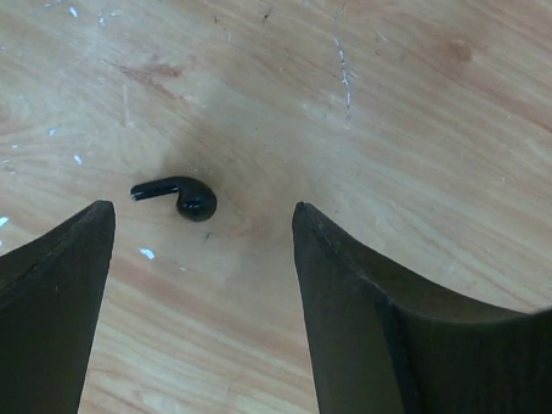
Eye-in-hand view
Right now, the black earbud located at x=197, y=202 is 0.03 m from the gripper tips.
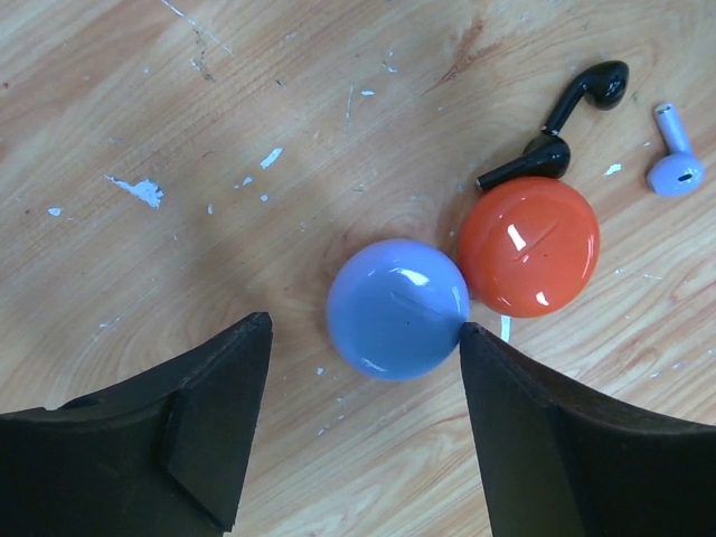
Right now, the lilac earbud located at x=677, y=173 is 0.13 m from the gripper tips.
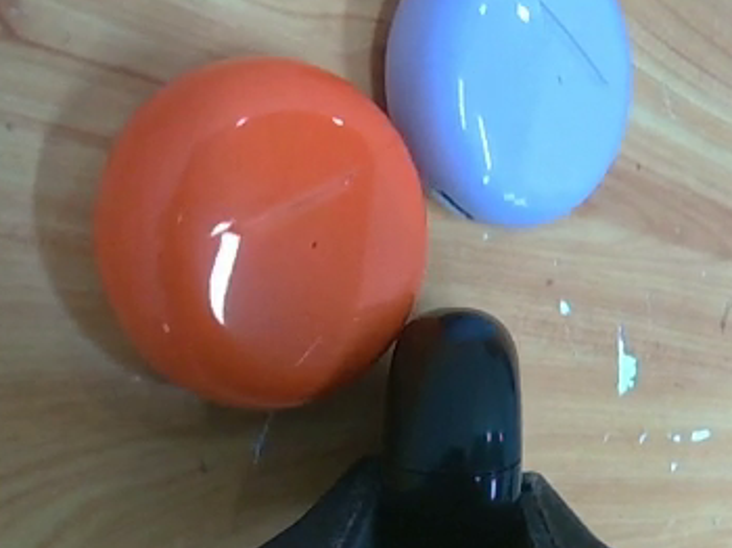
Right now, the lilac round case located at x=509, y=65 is 0.07 m from the gripper tips.
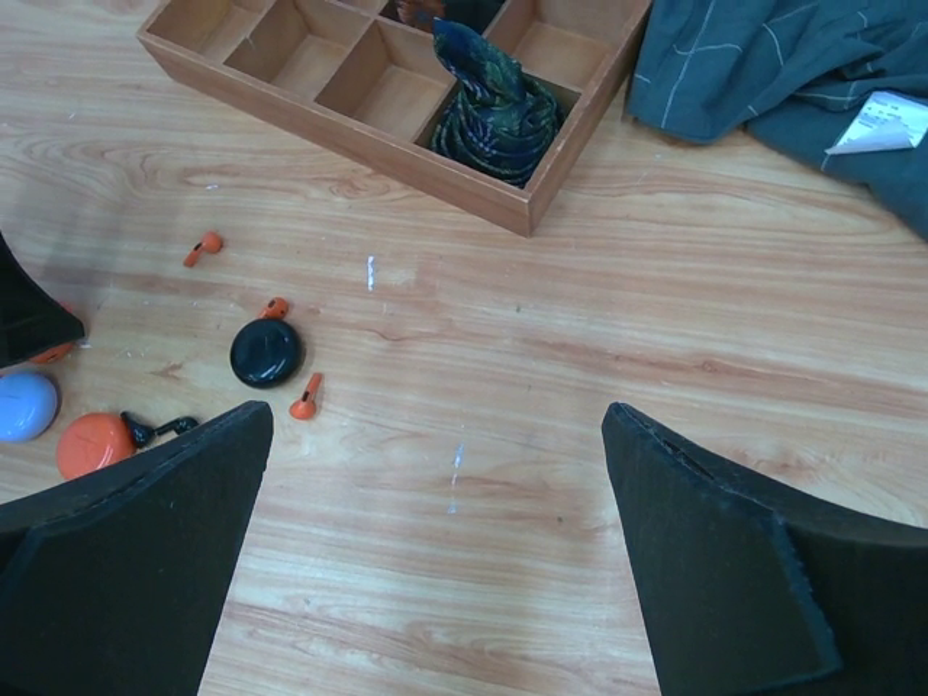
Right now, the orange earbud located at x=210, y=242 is 0.33 m from the gripper tips.
